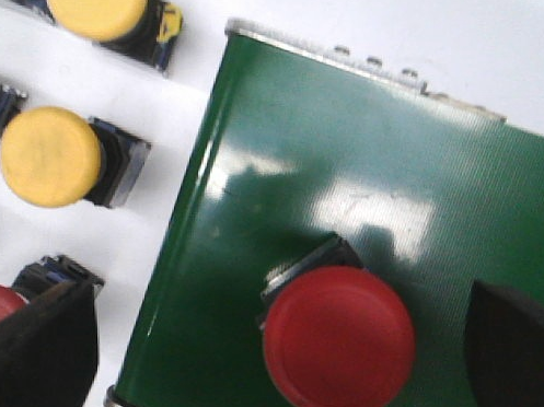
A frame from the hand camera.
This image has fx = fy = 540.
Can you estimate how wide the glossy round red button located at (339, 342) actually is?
Approximately 4.0 centimetres.

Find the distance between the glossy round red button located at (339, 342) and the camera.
Approximately 14.2 centimetres.

